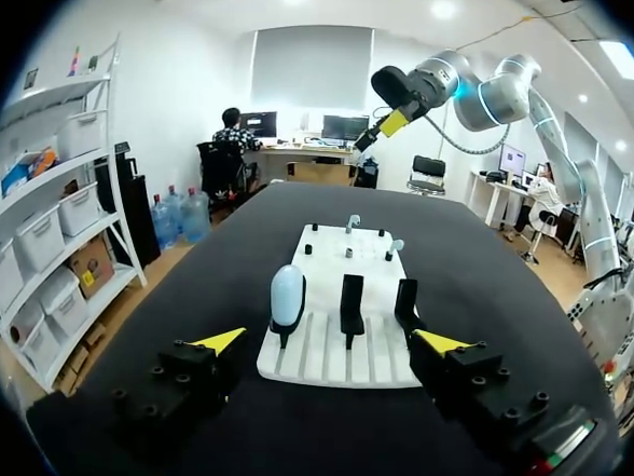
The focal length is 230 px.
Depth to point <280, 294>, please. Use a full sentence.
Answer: Relative to the camera, point <280, 294> sits at a depth of 7.2 in.
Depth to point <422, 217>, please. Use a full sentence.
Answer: Relative to the camera, point <422, 217> sits at a depth of 20.6 in.
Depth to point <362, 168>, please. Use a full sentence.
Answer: Relative to the camera, point <362, 168> sits at a depth of 99.3 in.
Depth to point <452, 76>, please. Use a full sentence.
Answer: Relative to the camera, point <452, 76> sits at a depth of 12.2 in.
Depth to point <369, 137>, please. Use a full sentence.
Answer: Relative to the camera, point <369, 137> sits at a depth of 14.5 in.
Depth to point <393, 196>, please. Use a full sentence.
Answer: Relative to the camera, point <393, 196> sits at a depth of 26.2 in.
